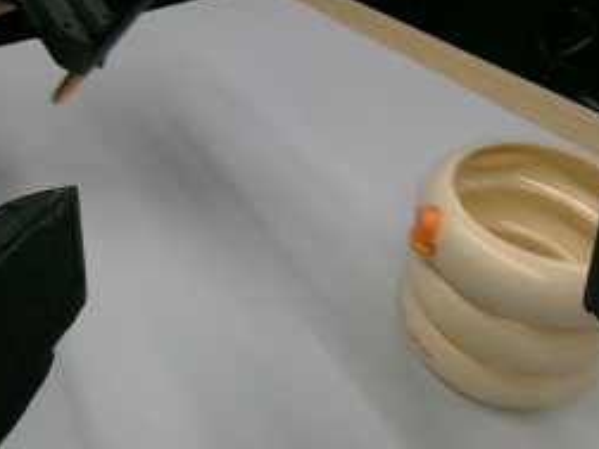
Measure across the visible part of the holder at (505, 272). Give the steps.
Real size: about 12.4 cm
Opposite edges: (495, 404), (527, 142)
Size in pixels = sqrt((527 - 495)^2 + (404 - 142)^2) = 264 px
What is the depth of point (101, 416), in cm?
24.8
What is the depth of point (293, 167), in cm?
39.4
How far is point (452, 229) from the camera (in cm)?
21.1
